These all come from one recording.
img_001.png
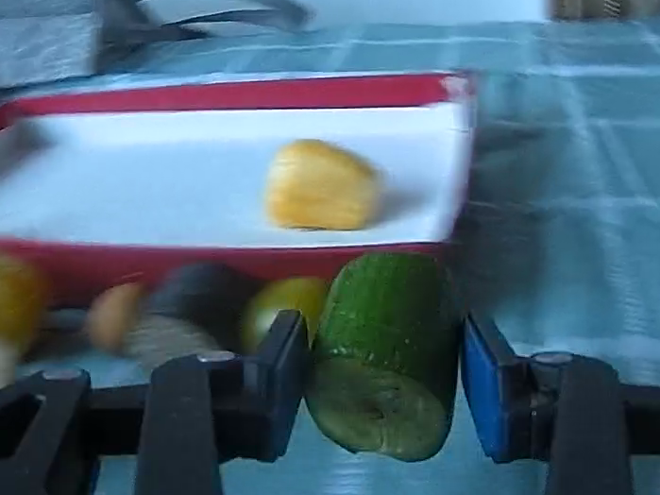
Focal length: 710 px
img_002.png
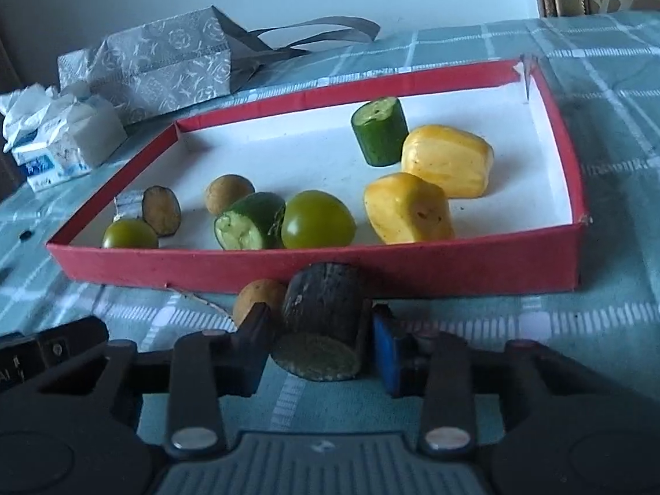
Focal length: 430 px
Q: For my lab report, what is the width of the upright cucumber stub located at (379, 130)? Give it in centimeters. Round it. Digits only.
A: 3
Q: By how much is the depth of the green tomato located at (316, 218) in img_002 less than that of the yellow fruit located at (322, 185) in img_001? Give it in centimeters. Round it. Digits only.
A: 10
